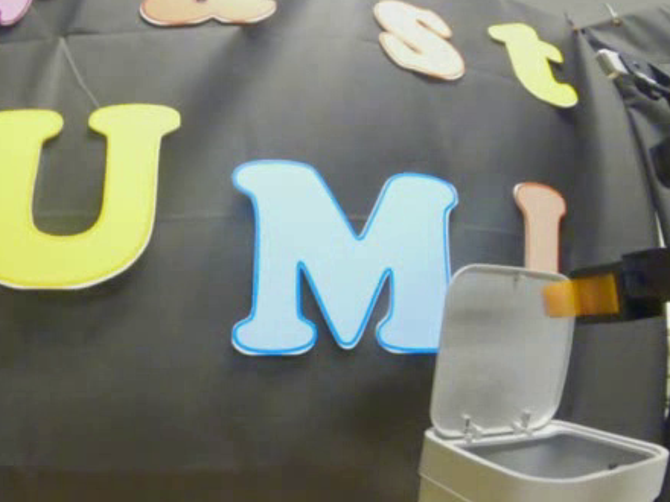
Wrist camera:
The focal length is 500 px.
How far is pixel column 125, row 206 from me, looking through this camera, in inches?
26.4 in

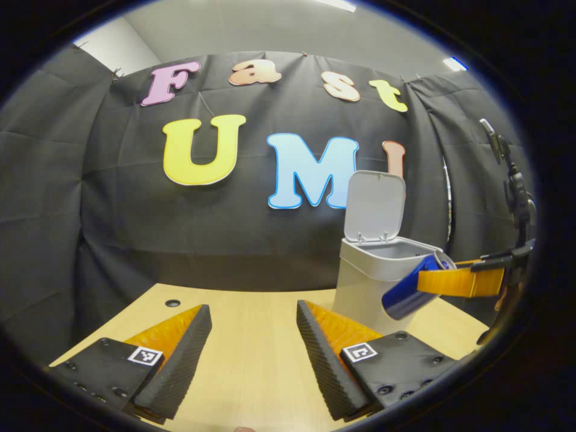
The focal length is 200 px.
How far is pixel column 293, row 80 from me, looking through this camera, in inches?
28.1 in

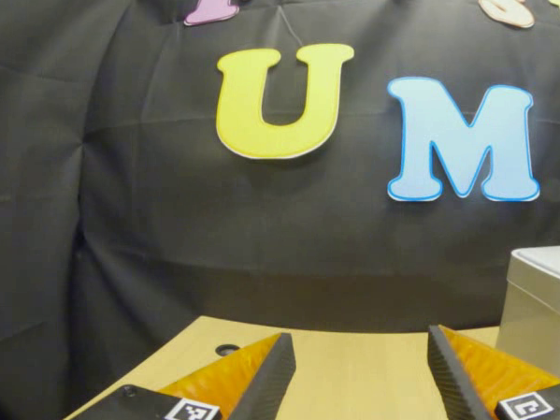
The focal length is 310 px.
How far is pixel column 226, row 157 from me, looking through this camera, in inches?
28.3 in

